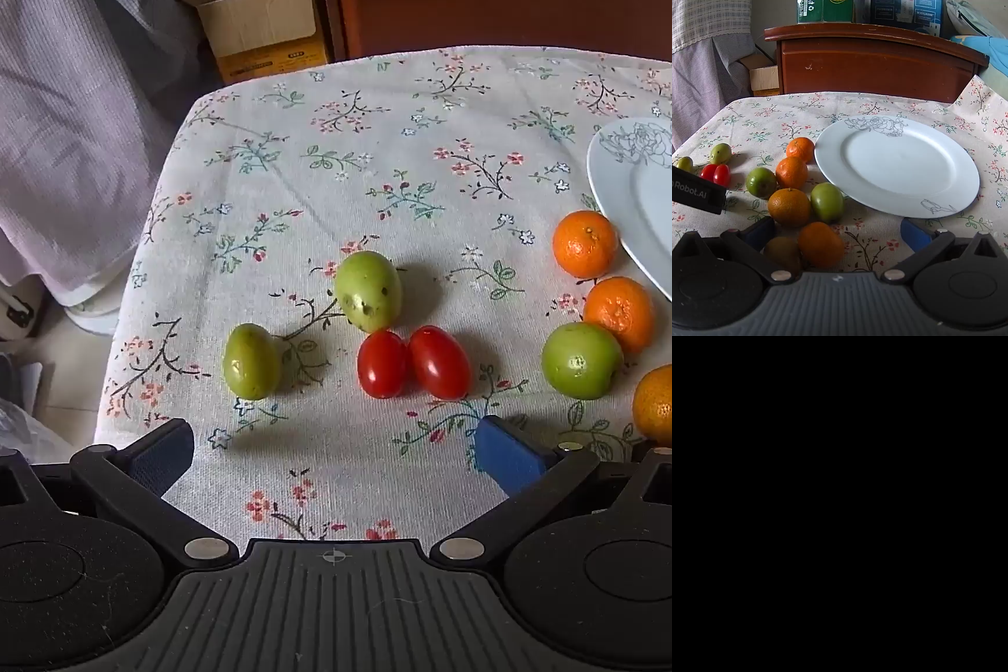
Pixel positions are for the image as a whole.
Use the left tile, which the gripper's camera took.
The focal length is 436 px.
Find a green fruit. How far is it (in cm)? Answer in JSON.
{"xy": [368, 290], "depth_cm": 16.9}
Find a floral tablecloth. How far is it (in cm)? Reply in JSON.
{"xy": [393, 160], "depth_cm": 24.8}
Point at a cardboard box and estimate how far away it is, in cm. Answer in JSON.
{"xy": [259, 25], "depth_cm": 38.9}
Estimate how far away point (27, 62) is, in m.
0.298
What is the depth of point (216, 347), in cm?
19.1
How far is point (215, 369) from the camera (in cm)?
18.4
